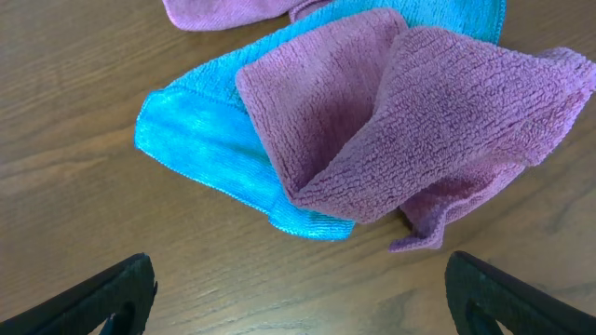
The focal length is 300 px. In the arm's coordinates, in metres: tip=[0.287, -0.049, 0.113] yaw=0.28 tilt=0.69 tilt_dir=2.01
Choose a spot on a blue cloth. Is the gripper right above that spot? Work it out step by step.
Blue cloth: at (196, 133)
Where the gripper would land: (318, 258)
Gap right in the picture ≈ -0.096 m
Gap up in the picture ≈ 0.095 m
Picture right, in the arm's axes = (cos(yaw), sin(yaw)) = (cos(0.28), sin(0.28)) = (0.961, 0.276)
Picture up, in the arm's axes = (-sin(yaw), cos(yaw)) = (-0.276, 0.961)
Move = gap right × picture right + gap up × picture up = -0.096 × (0.961, 0.276) + 0.095 × (-0.276, 0.961) = (-0.118, 0.065) m
New position = tip + move = (0.287, -0.049) + (-0.118, 0.065) = (0.169, 0.016) m
Length of the move = √((-0.118)² + 0.065²) = 0.135 m
Lined up (within 0.02 m)? 0.135 ≥ 0.02, so no
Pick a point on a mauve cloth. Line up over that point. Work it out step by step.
Mauve cloth: at (419, 143)
Where the gripper would land: (318, 258)
Gap right in the picture ≈ 0.054 m
Gap up in the picture ≈ 0.056 m
Picture right, in the arm's axes = (cos(yaw), sin(yaw)) = (cos(0.28), sin(0.28)) = (0.961, 0.276)
Picture up, in the arm's axes = (-sin(yaw), cos(yaw)) = (-0.276, 0.961)
Move = gap right × picture right + gap up × picture up = 0.054 × (0.961, 0.276) + 0.056 × (-0.276, 0.961) = (0.036, 0.069) m
New position = tip + move = (0.287, -0.049) + (0.036, 0.069) = (0.323, 0.020) m
Length of the move = √(0.036² + 0.069²) = 0.078 m
Lined up before the move (within 0.02 m)? 0.078 ≥ 0.02, so no
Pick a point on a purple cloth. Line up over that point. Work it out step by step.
Purple cloth: at (197, 15)
Where the gripper would land: (318, 258)
Gap right in the picture ≈ -0.096 m
Gap up in the picture ≈ 0.195 m
Picture right, in the arm's axes = (cos(yaw), sin(yaw)) = (cos(0.28), sin(0.28)) = (0.961, 0.276)
Picture up, in the arm's axes = (-sin(yaw), cos(yaw)) = (-0.276, 0.961)
Move = gap right × picture right + gap up × picture up = -0.096 × (0.961, 0.276) + 0.195 × (-0.276, 0.961) = (-0.146, 0.161) m
New position = tip + move = (0.287, -0.049) + (-0.146, 0.161) = (0.141, 0.112) m
Length of the move = √((-0.146)² + 0.161²) = 0.217 m
Lined up before the move (within 0.02 m)? 0.217 ≥ 0.02, so no
